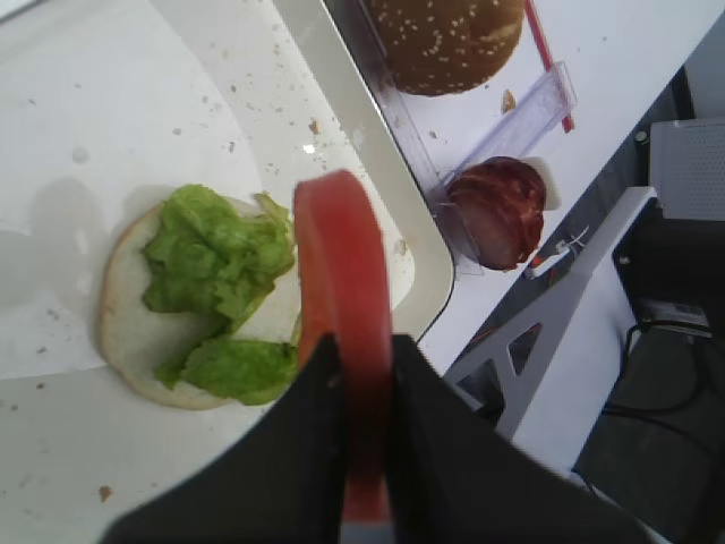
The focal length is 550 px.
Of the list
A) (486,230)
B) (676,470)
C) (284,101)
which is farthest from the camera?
(676,470)

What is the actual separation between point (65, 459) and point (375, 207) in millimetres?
190

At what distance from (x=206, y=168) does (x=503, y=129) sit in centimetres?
21.9

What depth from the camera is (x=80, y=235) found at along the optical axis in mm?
222

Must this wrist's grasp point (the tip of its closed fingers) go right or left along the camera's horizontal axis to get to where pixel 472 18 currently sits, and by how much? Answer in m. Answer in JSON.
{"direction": "right", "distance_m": 0.046}

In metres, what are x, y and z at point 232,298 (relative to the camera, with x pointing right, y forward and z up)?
(-0.055, 0.231, -0.022)

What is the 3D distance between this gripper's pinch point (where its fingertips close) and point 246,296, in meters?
0.138

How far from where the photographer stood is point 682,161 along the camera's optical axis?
75.83 inches

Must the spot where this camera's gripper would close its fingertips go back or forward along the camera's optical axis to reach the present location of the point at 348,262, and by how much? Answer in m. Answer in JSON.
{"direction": "back", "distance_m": 0.023}

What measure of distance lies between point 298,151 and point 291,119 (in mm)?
16

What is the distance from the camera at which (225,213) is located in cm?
23.3

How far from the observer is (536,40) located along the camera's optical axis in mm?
402

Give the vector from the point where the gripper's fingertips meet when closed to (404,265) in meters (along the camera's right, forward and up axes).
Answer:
(0.024, 0.216, 0.016)

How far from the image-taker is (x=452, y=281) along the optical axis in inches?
12.99

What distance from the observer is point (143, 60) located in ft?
0.761

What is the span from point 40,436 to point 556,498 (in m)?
0.222

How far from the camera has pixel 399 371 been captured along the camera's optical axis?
0.098 meters

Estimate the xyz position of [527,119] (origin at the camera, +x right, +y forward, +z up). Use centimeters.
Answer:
(11.7, 39.9, 9.0)

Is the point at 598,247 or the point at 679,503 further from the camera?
the point at 679,503

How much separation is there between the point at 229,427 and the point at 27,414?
8.8 centimetres

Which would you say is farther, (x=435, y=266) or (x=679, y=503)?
(x=679, y=503)

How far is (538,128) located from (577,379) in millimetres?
234

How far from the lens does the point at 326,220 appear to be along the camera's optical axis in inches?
3.97

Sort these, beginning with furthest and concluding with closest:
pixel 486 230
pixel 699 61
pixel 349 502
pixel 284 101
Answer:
pixel 699 61 → pixel 486 230 → pixel 284 101 → pixel 349 502

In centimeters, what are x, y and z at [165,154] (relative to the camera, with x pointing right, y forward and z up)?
(-8.5, 24.0, 3.9)

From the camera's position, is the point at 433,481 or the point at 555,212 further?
the point at 555,212

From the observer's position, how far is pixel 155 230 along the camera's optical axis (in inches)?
8.95
